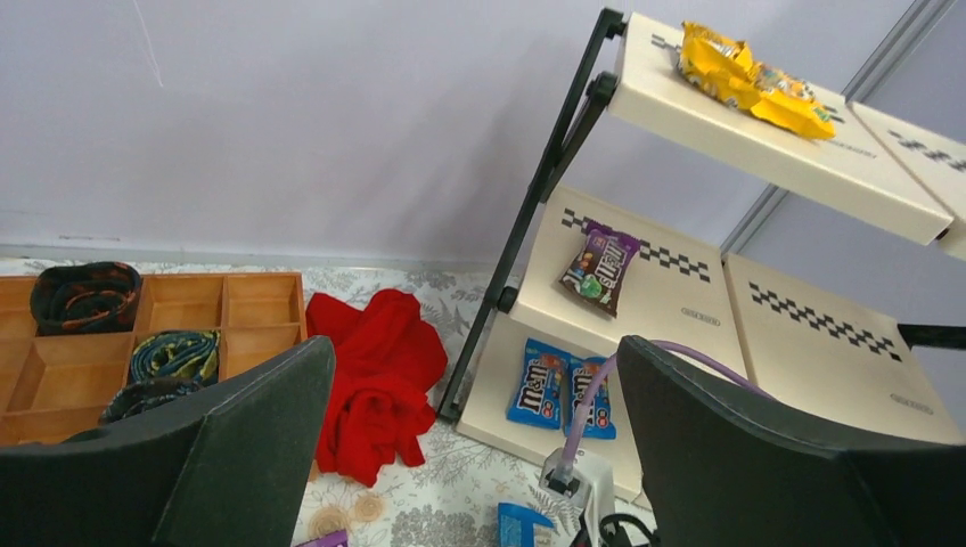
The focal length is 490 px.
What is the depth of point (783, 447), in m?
0.068
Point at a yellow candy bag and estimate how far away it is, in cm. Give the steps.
Position in the image: (746, 84)
Endpoints: (682, 47), (832, 122)
Size in the image = sqrt((832 - 682)**2 + (122 - 47)**2) = 168 px
Actual size ~ 12.1 cm
Distance from the camera = focal length * actual size / size in the image = 490 * 12.1 / 168 = 35.3 cm
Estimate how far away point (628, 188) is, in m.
0.824
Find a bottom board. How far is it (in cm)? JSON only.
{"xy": [527, 441], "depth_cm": 57.4}
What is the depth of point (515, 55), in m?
0.608
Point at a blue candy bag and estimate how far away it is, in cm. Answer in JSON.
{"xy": [534, 405], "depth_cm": 59.2}
